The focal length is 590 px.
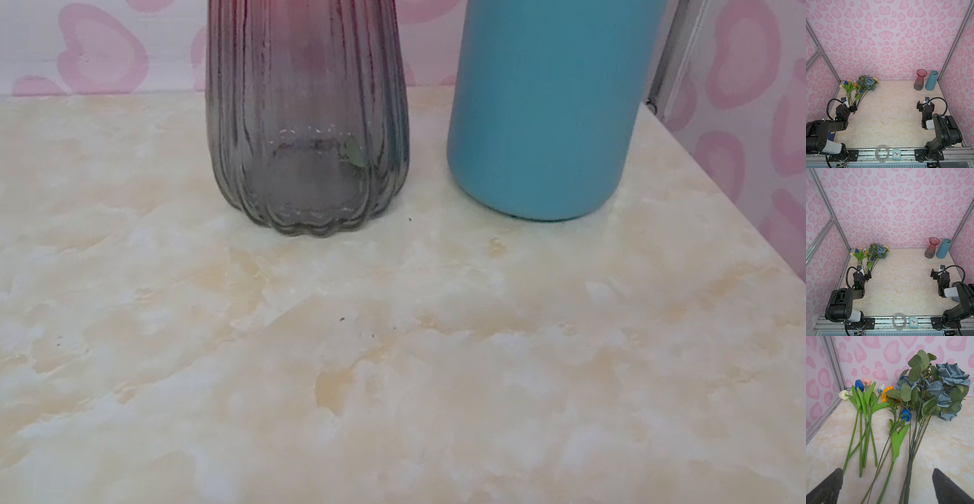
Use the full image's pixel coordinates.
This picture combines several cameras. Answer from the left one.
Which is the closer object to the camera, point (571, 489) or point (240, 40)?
point (571, 489)

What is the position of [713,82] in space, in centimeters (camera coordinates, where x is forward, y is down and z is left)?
(43.2, -11.6, -23.0)

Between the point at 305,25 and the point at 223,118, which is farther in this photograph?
the point at 223,118

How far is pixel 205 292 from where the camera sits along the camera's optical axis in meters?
0.271

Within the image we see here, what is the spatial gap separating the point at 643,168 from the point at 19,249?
34.4 centimetres

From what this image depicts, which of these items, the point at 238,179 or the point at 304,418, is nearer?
the point at 304,418

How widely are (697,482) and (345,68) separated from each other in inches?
8.15

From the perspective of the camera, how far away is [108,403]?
22.6 cm

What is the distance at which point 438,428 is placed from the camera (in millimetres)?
223

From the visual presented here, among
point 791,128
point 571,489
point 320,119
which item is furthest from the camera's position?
point 791,128

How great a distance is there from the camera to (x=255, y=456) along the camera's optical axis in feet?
0.695

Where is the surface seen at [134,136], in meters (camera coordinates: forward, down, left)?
(0.362, -0.064, 0.160)

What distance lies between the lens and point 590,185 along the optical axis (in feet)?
0.987

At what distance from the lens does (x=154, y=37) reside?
418 mm

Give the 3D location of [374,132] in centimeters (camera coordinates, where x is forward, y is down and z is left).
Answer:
(27.7, -5.1, 1.3)

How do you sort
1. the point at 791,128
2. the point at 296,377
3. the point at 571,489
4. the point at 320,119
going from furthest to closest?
the point at 791,128 → the point at 320,119 → the point at 296,377 → the point at 571,489

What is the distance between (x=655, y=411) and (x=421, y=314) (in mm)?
105

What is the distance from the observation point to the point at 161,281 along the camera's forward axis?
275mm

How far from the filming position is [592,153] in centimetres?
28.9

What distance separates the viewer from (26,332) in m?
0.250

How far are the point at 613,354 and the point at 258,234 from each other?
180 millimetres

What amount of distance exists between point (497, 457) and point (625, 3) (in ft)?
0.596

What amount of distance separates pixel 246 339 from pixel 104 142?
0.582 ft
